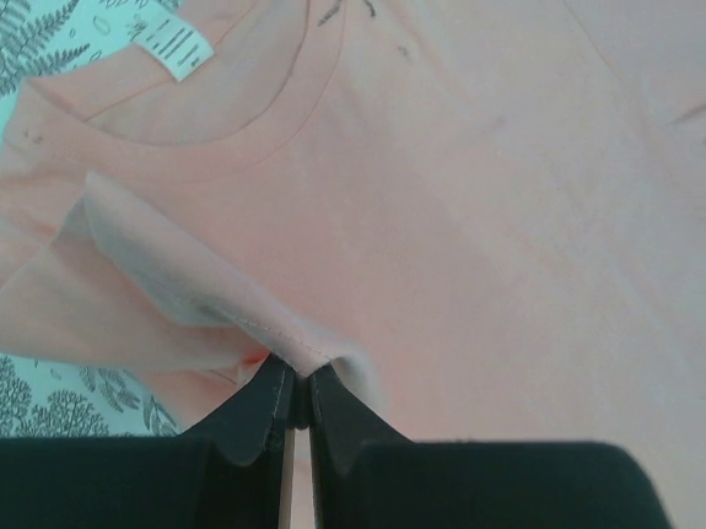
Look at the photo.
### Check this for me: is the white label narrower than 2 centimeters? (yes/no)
No.

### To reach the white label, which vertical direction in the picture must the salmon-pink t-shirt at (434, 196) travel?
Up.

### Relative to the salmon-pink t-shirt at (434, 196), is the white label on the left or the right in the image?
Left.

